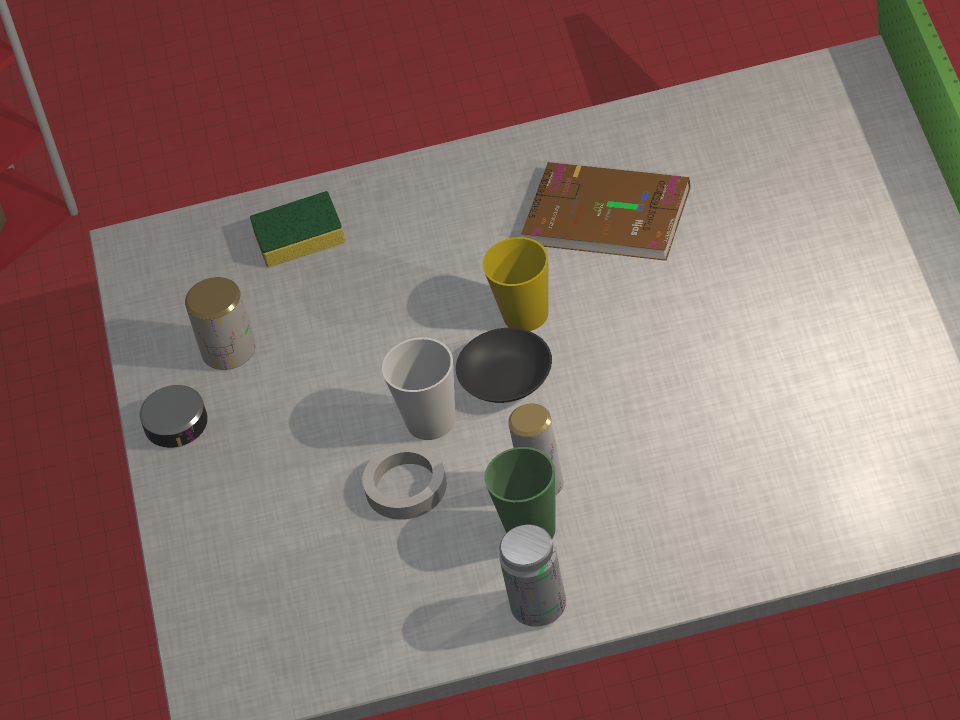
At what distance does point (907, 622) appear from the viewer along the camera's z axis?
14.843ft

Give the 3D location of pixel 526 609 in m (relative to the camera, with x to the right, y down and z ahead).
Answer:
(0.056, 0.301, 3.761)

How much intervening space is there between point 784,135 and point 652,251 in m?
0.280

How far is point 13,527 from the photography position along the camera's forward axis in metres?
4.886

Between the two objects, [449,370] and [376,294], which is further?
[376,294]

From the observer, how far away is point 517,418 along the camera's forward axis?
12.592 ft

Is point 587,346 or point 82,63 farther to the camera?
point 82,63

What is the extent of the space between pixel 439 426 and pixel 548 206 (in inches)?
15.86

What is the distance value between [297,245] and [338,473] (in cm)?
39.3

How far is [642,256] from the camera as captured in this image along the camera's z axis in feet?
13.677

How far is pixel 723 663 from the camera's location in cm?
452.3

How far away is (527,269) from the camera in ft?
13.492

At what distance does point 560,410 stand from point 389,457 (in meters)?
0.230

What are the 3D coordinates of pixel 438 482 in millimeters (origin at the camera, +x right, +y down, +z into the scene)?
(-52, 155, 3932)

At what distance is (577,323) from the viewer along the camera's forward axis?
13.479 feet

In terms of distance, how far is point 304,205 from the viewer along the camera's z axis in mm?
4274

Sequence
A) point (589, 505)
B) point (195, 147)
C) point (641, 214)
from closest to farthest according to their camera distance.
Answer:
1. point (589, 505)
2. point (641, 214)
3. point (195, 147)
